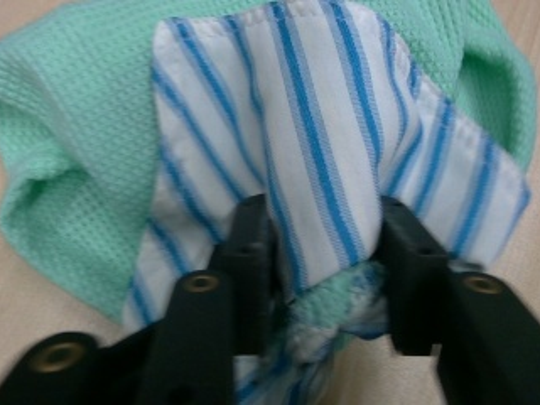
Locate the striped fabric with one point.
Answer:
(326, 110)

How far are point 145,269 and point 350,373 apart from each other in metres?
0.065

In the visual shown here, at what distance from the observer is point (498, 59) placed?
108 millimetres

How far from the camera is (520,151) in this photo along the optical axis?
0.389ft

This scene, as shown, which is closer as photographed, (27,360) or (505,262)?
(27,360)

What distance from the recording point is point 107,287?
0.102m

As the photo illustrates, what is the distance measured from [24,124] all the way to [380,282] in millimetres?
101

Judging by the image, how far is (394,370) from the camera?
10.6cm

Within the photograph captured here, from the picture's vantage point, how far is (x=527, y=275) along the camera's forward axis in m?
0.114

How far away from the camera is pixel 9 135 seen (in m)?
0.103

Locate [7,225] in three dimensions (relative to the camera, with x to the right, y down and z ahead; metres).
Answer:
(-0.078, 0.007, 0.112)

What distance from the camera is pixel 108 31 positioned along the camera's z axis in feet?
0.321

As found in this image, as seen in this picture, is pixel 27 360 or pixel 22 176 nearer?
pixel 27 360

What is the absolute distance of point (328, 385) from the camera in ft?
0.346

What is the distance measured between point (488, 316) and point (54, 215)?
0.103 m

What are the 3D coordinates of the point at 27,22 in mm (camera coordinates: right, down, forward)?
(-88, -65, 136)

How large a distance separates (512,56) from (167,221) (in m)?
0.117

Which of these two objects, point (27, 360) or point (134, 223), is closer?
point (27, 360)
